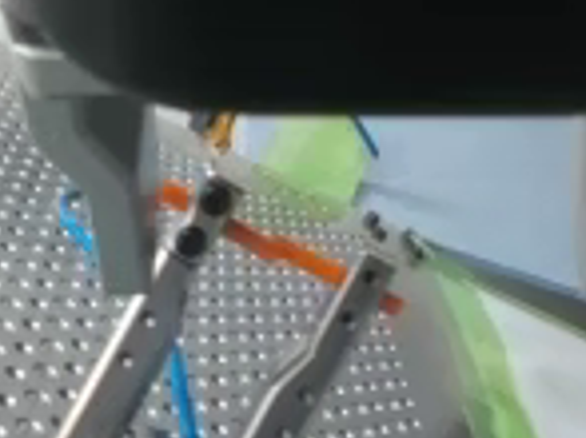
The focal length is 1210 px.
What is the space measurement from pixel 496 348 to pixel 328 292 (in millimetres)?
121

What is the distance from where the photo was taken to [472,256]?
0.87 m

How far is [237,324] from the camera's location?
0.56 metres

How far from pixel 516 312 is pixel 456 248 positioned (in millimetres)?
74

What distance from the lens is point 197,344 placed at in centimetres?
52.0

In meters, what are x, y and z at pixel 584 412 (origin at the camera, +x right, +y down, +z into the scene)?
(0.167, 0.111, 0.698)

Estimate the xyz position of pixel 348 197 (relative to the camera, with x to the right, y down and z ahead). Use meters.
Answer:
(0.040, -0.016, 0.862)

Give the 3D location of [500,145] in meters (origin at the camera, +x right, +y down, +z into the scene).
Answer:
(0.184, -0.066, 1.077)

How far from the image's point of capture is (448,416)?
0.59 m

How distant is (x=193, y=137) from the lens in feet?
2.66

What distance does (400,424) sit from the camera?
551 mm

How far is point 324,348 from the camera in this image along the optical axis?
0.17m

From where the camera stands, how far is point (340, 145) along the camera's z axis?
887 mm

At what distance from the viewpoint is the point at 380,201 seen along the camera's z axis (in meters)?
0.88
